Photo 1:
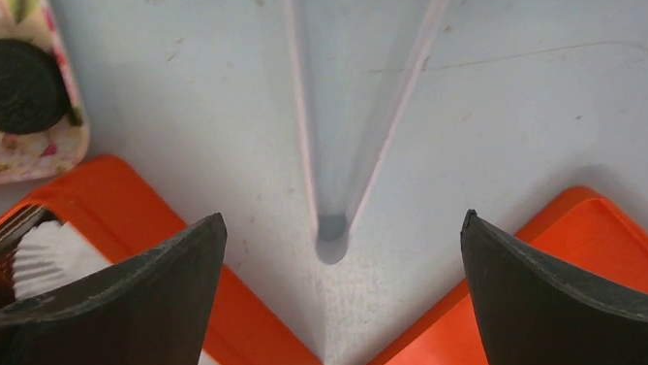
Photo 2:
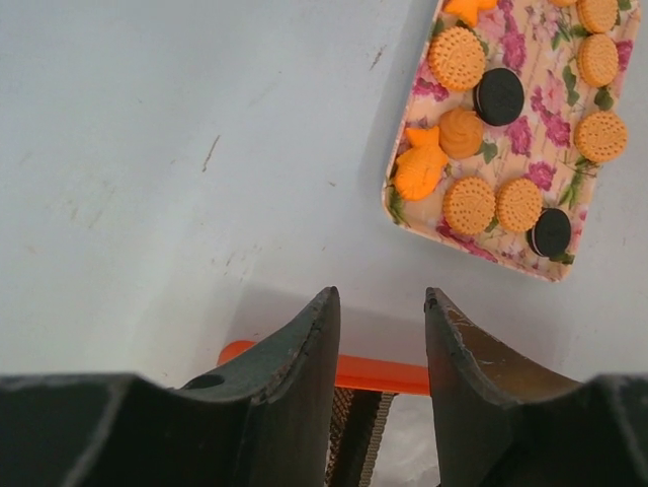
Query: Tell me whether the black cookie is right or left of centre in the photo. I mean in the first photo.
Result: left
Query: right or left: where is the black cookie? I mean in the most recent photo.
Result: right
